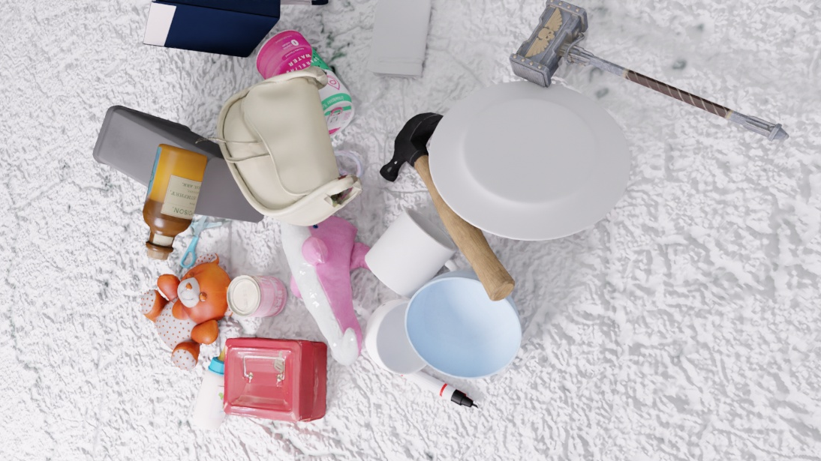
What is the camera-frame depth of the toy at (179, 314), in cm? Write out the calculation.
Opposite edges: (164, 273), (208, 344)
Physical size parallel to the image plane ~ 13.9 cm
Apparent size = sqrt((208 - 164)**2 + (344 - 273)**2) = 84 px
Focal length ~ 690 px
Distance from the camera = focal length * physical size / apparent size = 690 * 13.9 / 84 = 114.2 cm
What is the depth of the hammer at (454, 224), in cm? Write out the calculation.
Opposite edges: (413, 116), (493, 301)
Physical size parallel to the image plane ~ 26.0 cm
Apparent size = sqrt((493 - 413)**2 + (301 - 116)**2) = 202 px
Distance from the camera = focal length * physical size / apparent size = 690 * 26.0 / 202 = 88.8 cm
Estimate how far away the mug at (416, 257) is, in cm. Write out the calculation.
Opposite edges: (435, 225), (383, 284)
Physical size parallel to the image plane ~ 10.8 cm
Apparent size = sqrt((435 - 383)**2 + (284 - 225)**2) = 79 px
Distance from the camera = focal length * physical size / apparent size = 690 * 10.8 / 79 = 94.3 cm
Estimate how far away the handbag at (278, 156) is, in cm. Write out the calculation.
Opposite edges: (261, 81), (308, 226)
Physical size parallel to the image plane ~ 20.7 cm
Apparent size = sqrt((308 - 261)**2 + (226 - 81)**2) = 152 px
Distance from the camera = focal length * physical size / apparent size = 690 * 20.7 / 152 = 94.0 cm
